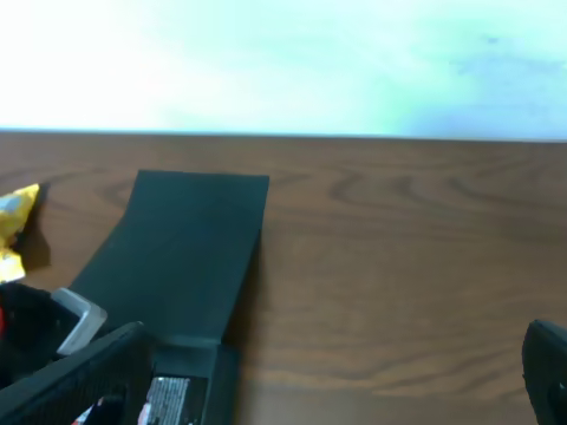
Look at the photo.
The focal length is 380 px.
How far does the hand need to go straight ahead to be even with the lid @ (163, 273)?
Still 0.315 meters.
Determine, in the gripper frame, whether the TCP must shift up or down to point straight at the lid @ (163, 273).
Go down.
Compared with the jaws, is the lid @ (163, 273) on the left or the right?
Easy: left.
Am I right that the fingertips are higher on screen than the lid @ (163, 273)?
No.
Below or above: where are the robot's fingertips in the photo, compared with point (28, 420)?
In the photo, the robot's fingertips are above point (28, 420).
